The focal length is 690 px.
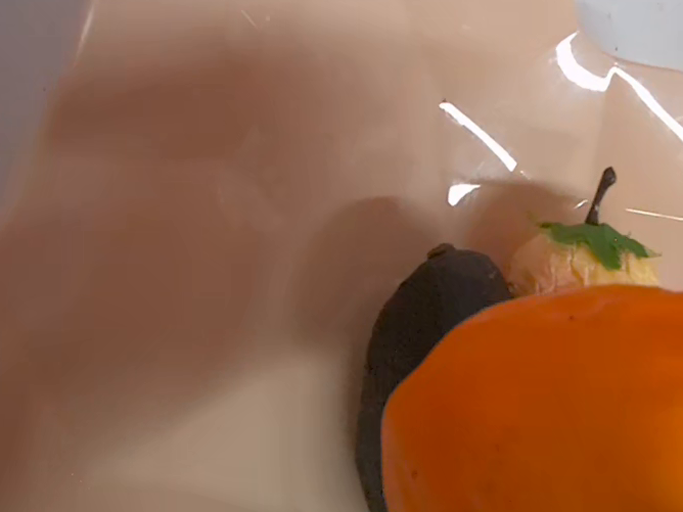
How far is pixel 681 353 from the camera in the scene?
0.087 metres

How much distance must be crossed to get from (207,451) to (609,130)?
14.9 centimetres

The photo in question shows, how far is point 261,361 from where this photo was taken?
7.46 inches

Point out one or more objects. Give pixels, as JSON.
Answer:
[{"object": "pale peach fruit bowl", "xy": [136, 300]}]

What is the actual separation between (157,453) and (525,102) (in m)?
0.133

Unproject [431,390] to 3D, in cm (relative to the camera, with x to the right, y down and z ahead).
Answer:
(1.3, 1.7, 9.9)

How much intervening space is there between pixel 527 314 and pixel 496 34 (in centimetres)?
12.3

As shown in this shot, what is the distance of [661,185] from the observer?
0.751 feet

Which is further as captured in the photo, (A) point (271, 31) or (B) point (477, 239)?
(B) point (477, 239)

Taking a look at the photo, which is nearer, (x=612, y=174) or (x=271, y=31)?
(x=271, y=31)

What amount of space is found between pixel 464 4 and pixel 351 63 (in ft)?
0.118

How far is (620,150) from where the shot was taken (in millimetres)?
225

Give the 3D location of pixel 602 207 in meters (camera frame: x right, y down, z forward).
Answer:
(0.093, -0.016, 0.234)

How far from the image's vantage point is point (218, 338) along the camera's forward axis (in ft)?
0.598

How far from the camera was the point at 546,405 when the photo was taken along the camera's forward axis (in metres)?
0.087

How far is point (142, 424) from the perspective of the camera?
169mm

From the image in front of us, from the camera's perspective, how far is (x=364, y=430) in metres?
0.188
